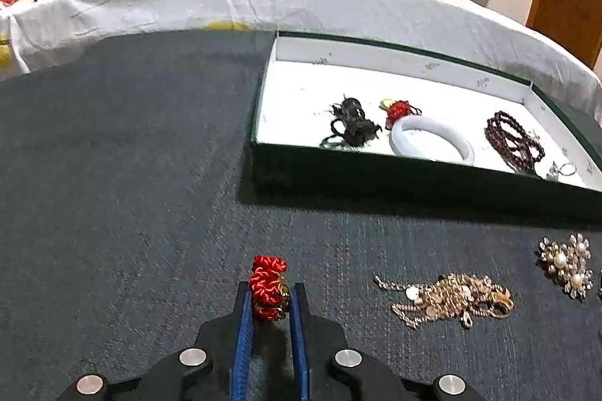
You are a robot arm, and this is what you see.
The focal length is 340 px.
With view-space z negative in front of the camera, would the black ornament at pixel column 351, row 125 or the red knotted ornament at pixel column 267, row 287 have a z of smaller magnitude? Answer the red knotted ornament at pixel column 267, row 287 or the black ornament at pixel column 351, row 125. the red knotted ornament
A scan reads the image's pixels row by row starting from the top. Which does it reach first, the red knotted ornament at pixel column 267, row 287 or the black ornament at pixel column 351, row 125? the black ornament
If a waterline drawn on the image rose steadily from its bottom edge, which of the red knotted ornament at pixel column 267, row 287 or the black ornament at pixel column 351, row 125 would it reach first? the red knotted ornament
